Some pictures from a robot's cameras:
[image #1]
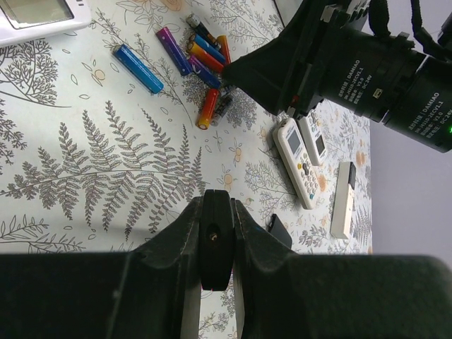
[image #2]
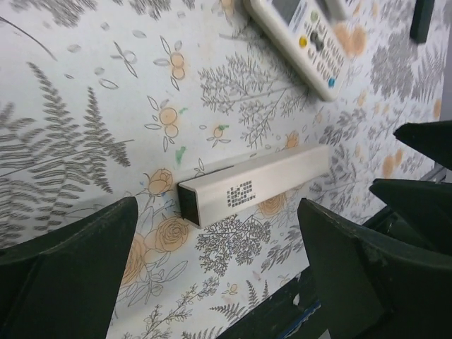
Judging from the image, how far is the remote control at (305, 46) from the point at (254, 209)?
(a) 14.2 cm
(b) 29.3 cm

(a) 14.2 cm

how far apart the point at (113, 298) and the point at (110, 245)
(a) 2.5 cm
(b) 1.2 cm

(a) 2.5 cm

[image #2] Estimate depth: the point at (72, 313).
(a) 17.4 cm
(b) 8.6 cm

(b) 8.6 cm

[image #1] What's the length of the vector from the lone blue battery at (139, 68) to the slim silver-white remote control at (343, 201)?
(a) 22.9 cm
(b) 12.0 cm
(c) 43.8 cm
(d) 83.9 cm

(c) 43.8 cm

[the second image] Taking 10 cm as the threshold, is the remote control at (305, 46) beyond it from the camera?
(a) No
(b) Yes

(b) Yes

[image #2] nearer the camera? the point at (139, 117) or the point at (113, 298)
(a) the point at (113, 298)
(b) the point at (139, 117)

(a) the point at (113, 298)

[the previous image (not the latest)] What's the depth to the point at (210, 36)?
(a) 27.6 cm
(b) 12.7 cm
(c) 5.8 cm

(a) 27.6 cm

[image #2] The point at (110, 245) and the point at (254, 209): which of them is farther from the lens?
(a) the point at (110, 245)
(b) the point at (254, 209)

(b) the point at (254, 209)

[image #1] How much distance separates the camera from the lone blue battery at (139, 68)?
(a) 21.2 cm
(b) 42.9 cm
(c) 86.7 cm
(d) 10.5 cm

(a) 21.2 cm

